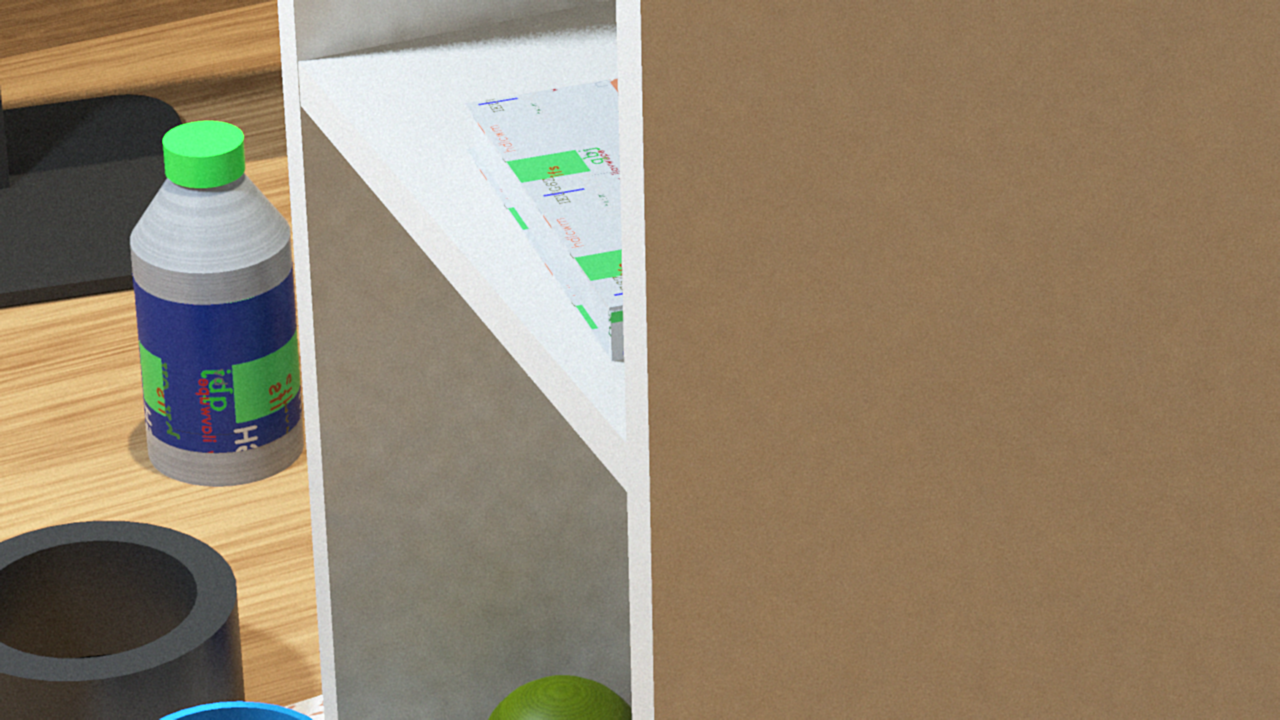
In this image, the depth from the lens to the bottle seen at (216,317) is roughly 1.62 metres.
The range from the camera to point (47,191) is 1.86 metres.
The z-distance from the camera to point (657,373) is 1.09 metres.
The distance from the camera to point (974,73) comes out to 1.09 metres.
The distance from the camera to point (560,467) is 1.43 metres.
